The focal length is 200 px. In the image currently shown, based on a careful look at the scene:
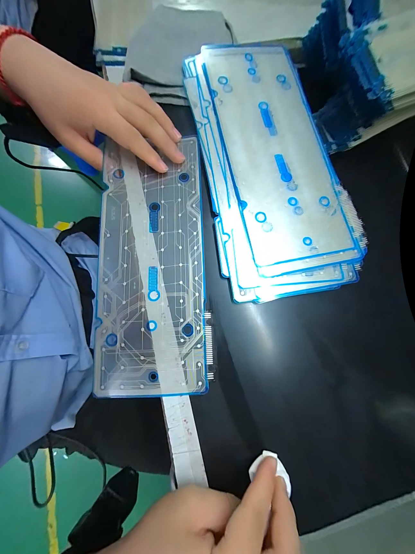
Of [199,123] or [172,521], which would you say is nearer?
[172,521]

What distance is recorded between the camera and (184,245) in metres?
0.213

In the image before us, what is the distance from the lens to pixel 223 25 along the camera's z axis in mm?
269

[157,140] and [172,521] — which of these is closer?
[172,521]

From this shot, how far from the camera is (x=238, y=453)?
173mm

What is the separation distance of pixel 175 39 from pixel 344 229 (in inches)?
12.32

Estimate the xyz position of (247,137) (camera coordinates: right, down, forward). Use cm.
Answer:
(4.6, -16.0, 22.9)

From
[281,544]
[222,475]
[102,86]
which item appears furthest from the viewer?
[102,86]

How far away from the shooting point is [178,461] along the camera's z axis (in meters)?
0.171

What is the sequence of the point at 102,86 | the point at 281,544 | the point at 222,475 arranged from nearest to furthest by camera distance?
the point at 281,544, the point at 222,475, the point at 102,86

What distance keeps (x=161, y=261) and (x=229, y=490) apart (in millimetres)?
206

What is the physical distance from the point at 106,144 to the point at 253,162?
164mm

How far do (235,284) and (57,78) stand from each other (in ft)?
0.885

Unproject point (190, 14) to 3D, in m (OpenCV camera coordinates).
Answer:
(-0.024, -0.370, 0.281)

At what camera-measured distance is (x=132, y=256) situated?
20.8cm

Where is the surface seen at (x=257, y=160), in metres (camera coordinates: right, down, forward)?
(0.056, -0.130, 0.222)

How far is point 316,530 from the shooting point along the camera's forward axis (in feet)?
0.537

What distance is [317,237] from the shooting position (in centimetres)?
20.4

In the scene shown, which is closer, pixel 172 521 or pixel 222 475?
pixel 172 521

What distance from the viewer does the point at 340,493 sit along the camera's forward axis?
174 mm

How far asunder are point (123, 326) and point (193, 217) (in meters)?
0.134

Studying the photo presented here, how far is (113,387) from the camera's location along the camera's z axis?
18.5 cm

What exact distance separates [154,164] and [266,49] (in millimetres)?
231
